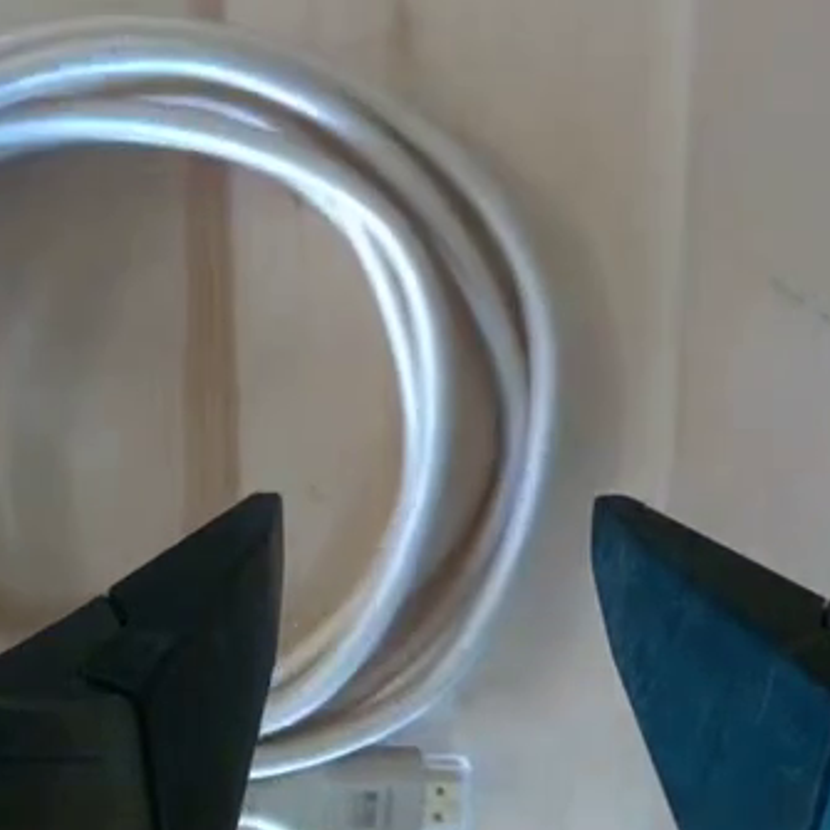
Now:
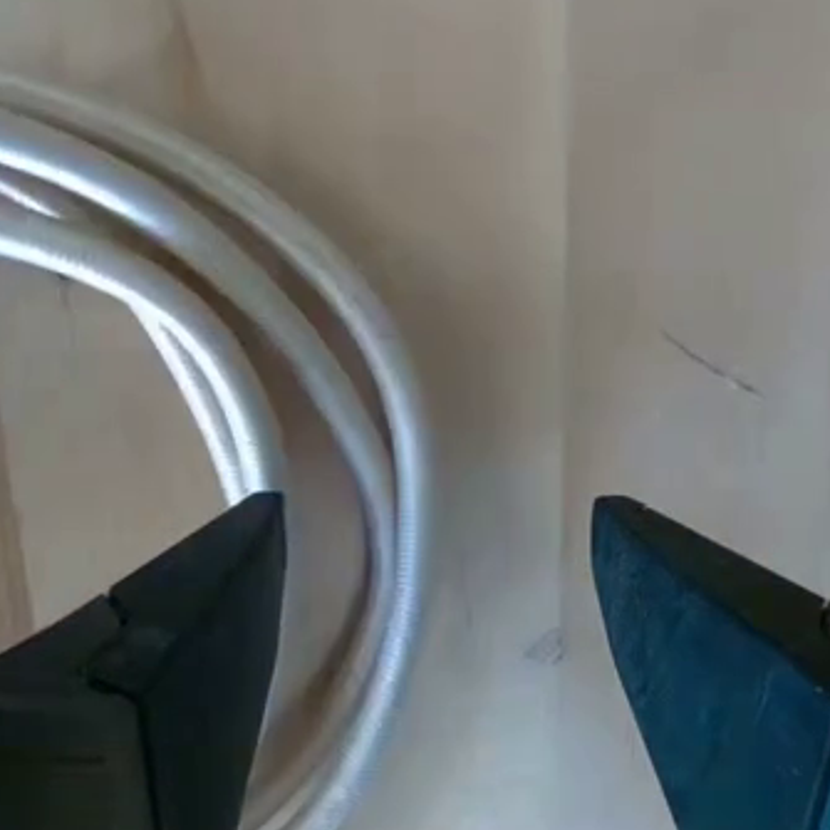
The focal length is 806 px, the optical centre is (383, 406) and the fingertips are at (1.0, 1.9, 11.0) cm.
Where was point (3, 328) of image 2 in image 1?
[246, 241]
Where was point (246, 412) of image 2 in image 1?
[422, 307]
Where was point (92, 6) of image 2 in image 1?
out of view
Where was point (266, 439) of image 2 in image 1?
[445, 331]
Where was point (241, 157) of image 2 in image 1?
[436, 115]
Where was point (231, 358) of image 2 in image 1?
[414, 259]
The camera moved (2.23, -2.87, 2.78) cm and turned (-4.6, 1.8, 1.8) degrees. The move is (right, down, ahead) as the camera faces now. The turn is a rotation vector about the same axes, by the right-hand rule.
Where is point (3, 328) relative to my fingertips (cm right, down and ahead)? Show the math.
Same point in image 1: (246, 241)
Lens distortion: small
With the camera's turn undone = (246, 241) rotated by (4.6, -1.8, -1.8) degrees = (210, 176)
Parallax in x = 210 - 3 = 207 px
Pixels from centre = 210 - 383 = -173 px
Depth = (focal length * move right - pixels from centre * move ahead) / parallax = (806 * 2.23 - (-173) * 2.78) / 207 = (1797.38 - (-480.94)) / 207 = 2278.32 / 207 = 11.0 cm
Right of the camera = (x - centre x) * depth / focal length = (3 - 383) * 11.0 / 806 = -5.2 cm
Down from the camera = (y - centre y) * depth / focal length = (328 - 406) * 11.0 / 806 = -1.1 cm
Offset = (right, down, depth) - fingertips = (-5.2, -1.1, 11.0) - (1.0, 1.9, 11.0) = (-6.2, -3.0, 0.0) cm
If I closed now, would that point be between the fingertips? no
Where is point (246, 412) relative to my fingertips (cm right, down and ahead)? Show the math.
Same point in image 1: (422, 307)
Lens distortion: small
With the camera's turn undone = (422, 307) rotated by (4.6, -1.8, -1.8) degrees = (393, 240)
Parallax in y = 240 - 412 = -172 px
Pixels from centre = 240 - 406 = -166 px
Depth = (focal length * move down - pixels from centre * move ahead) / parallax = (806 * (-2.87) - (-166) * 2.78) / (-172) = (-2313.22 - (-461.48)) / (-172) = -1851.74 / (-172) = 10.8 cm
Right of the camera = (x - centre x) * depth / focal length = (246 - 383) * 10.8 / 806 = -1.8 cm
Down from the camera = (y - centre y) * depth / focal length = (412 - 406) * 10.8 / 806 = 0.1 cm
Offset = (right, down, depth) - fingertips = (-1.8, 0.1, 10.8) - (1.0, 1.9, 11.0) = (-2.8, -1.8, -0.2) cm
If I closed now, would that point be between the fingertips? maybe
